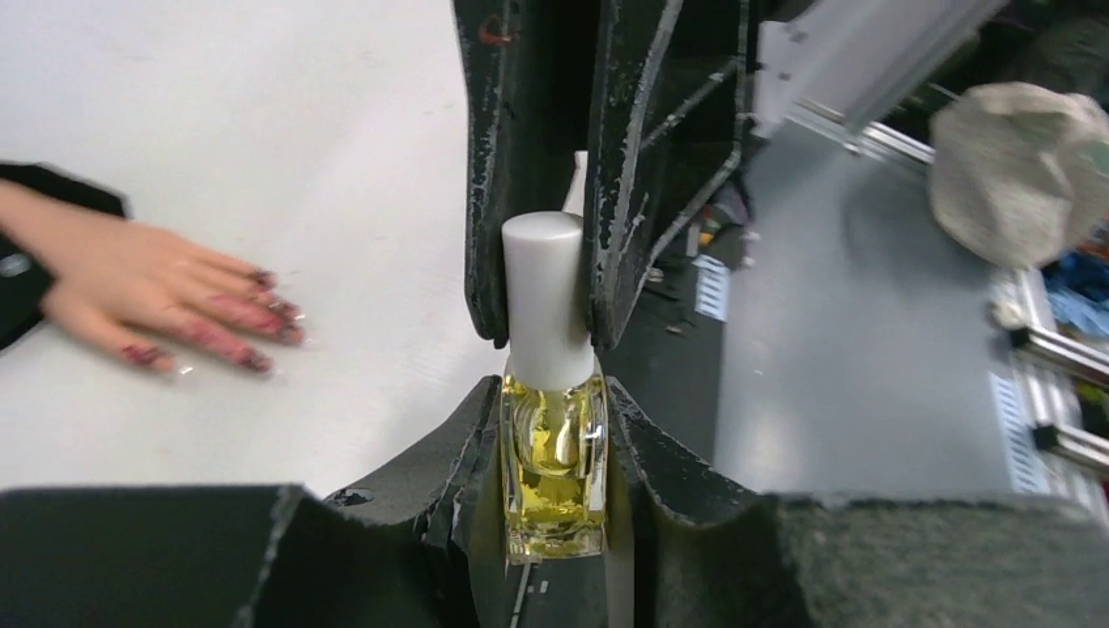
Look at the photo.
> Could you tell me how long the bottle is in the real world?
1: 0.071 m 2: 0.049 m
1
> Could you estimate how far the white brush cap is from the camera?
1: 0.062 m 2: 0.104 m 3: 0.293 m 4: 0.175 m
2
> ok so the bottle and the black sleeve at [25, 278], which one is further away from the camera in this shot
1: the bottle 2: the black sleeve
2
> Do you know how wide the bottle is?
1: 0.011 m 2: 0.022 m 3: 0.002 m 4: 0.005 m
2
